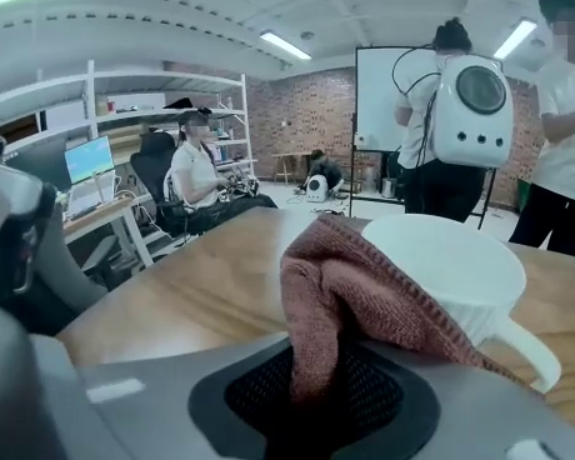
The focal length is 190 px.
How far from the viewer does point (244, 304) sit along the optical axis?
0.195 m

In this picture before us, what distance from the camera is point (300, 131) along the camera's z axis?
4.022m

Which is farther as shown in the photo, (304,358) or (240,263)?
(240,263)

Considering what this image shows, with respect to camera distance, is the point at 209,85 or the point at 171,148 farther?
the point at 209,85

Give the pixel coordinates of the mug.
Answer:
(454, 258)

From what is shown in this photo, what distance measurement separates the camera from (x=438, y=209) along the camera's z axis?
0.781 meters

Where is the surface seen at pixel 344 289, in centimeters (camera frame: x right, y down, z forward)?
(2.7, 2.9, 8.6)

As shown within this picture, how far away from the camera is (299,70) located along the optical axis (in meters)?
3.487

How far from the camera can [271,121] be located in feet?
14.313

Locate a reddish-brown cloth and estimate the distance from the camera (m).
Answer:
(348,285), 0.085 m

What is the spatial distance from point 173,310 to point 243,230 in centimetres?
19.7

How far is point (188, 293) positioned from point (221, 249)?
0.100 meters

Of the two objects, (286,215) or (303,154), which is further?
(303,154)

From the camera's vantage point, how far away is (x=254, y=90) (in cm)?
432.8

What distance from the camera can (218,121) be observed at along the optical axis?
291.1 centimetres

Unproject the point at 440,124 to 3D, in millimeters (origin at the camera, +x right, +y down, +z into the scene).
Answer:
(566, -421, 526)

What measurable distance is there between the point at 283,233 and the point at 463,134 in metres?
0.732

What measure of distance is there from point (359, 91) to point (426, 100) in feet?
3.079

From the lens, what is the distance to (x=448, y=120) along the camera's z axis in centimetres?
49.1
